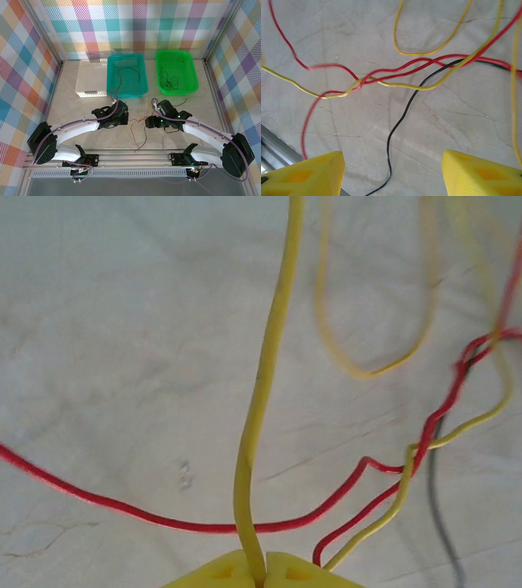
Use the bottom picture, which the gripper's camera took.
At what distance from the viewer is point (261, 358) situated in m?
0.184

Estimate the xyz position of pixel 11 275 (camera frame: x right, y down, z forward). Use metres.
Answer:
(-0.092, -0.042, 0.155)

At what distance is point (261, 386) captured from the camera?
0.596 ft

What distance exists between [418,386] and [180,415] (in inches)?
4.69

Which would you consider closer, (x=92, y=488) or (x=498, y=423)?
(x=92, y=488)

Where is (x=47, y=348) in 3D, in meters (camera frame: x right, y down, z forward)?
(-0.080, -0.016, 0.157)

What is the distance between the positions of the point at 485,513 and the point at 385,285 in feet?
0.429

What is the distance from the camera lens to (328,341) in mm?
196

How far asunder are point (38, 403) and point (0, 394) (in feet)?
0.043

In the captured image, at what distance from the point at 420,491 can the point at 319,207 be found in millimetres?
145

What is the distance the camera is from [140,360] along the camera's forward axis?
6.61 inches

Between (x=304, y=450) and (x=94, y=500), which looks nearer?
(x=94, y=500)

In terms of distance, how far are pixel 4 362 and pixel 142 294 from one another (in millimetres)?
57

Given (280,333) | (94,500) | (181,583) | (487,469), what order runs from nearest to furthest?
1. (181,583)
2. (94,500)
3. (280,333)
4. (487,469)

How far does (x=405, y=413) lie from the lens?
208 mm

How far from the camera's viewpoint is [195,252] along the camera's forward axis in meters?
0.179

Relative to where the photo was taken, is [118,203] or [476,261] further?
[476,261]

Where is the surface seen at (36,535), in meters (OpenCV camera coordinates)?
(-0.083, 0.053, 0.151)

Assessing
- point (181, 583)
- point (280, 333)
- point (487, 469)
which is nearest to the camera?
point (181, 583)

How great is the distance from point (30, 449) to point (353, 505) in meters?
0.139

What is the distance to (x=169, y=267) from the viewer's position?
0.573 feet

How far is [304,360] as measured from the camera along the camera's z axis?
19.2cm

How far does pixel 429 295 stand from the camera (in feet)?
0.713
